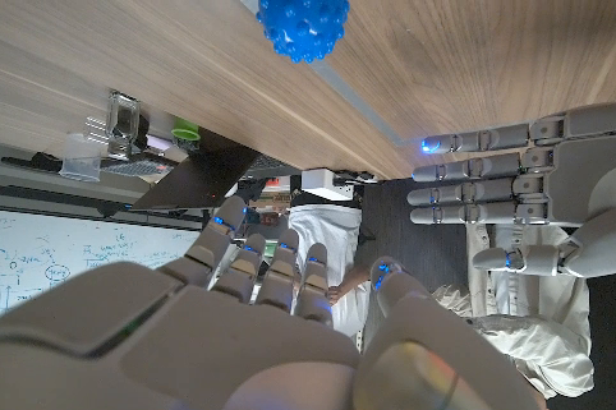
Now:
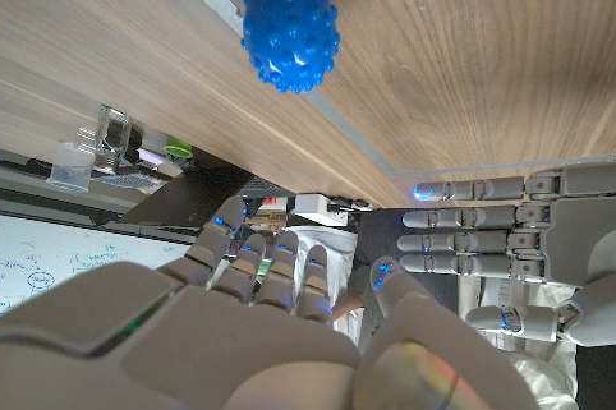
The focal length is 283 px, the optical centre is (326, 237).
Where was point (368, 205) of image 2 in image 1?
[373, 176]
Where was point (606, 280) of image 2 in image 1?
[605, 215]
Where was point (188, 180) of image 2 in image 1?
[194, 164]
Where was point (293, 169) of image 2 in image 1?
[299, 144]
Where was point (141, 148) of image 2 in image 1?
[148, 134]
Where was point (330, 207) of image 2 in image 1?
[335, 181]
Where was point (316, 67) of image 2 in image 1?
[328, 35]
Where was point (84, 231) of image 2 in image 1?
[95, 223]
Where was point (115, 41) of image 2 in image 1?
[129, 24]
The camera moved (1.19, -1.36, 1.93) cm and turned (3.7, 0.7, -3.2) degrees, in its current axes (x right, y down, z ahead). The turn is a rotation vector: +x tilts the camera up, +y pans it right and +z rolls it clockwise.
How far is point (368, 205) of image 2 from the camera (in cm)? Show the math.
Same point in image 1: (373, 176)
Lens distortion: small
With the camera's turn undone = (373, 176) rotated by (-3.7, -0.7, 3.2) degrees = (372, 198)
Shift in y = 198 − 205 = -7 px, too small to triangulate
Estimated depth ≈ 68.9 cm
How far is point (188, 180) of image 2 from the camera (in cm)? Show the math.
Same point in image 1: (194, 164)
Lens distortion: small
With the camera's turn undone = (194, 164) rotated by (-3.7, -0.7, 3.2) degrees = (196, 176)
Shift in x = 196 − 188 = 8 px, too small to triangulate
Estimated depth ≈ 68.1 cm
